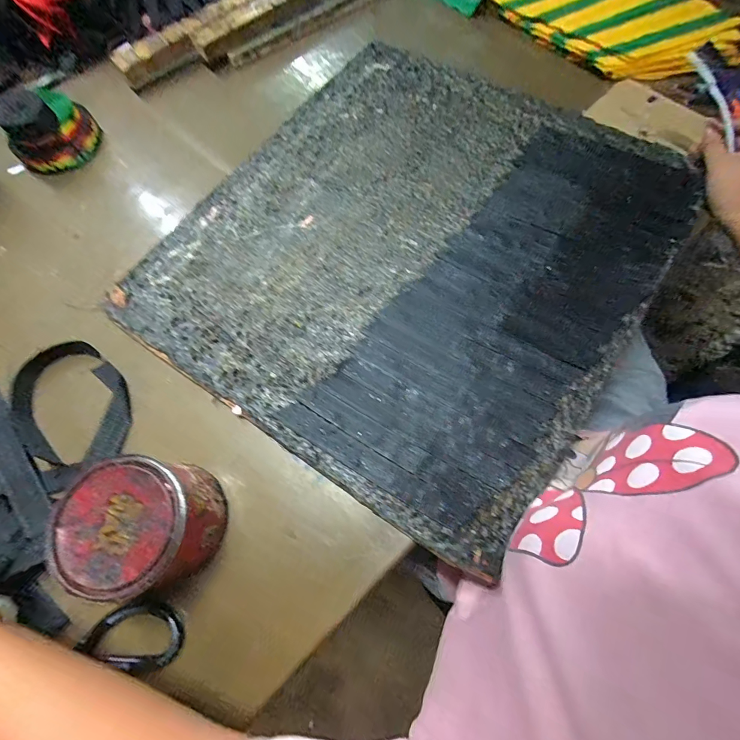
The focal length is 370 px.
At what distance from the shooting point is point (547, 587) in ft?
0.75

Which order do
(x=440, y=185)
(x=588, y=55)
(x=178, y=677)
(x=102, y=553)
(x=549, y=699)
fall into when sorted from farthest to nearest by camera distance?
(x=588, y=55) > (x=440, y=185) > (x=178, y=677) > (x=102, y=553) > (x=549, y=699)

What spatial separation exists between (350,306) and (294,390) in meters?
0.12

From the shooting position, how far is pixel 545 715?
0.569 feet

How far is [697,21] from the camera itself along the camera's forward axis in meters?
0.53

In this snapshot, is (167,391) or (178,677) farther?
(167,391)

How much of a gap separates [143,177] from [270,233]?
0.23 metres

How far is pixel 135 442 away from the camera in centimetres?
38.7

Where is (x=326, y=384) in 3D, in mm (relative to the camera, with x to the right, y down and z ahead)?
(-46, 15, 388)

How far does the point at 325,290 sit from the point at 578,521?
33.0 centimetres

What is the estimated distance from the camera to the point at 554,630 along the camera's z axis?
0.21 metres

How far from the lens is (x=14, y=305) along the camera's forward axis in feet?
1.52

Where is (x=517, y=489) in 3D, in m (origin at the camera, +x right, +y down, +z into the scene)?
(0.141, 0.114, 0.353)

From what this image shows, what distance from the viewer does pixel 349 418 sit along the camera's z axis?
374mm

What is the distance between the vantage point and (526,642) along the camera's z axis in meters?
0.21

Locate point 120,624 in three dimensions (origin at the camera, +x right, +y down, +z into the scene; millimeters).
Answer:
(-222, 225, 327)

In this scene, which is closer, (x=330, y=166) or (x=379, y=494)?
(x=379, y=494)

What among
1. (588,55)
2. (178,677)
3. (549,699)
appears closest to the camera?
(549,699)

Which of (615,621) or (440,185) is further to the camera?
(440,185)

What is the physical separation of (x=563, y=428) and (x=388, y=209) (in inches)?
12.93

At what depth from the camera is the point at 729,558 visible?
17.6 cm

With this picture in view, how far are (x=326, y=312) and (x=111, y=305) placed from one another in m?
0.26

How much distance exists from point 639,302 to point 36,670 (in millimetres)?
601
